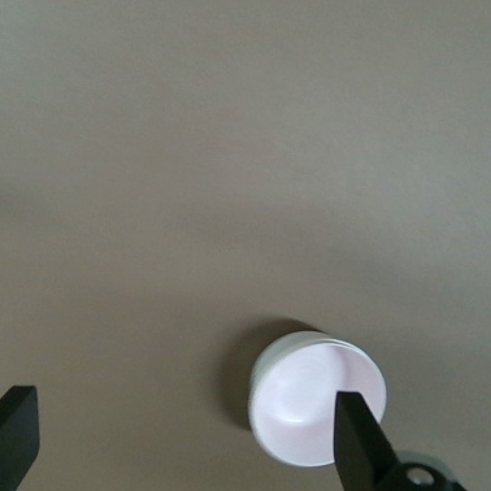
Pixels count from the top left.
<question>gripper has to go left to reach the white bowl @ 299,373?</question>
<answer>No</answer>
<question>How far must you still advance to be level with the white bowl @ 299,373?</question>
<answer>10.8 in</answer>
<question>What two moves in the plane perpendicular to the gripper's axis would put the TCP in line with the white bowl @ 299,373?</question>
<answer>3.2 in to the right and 3.5 in down</answer>
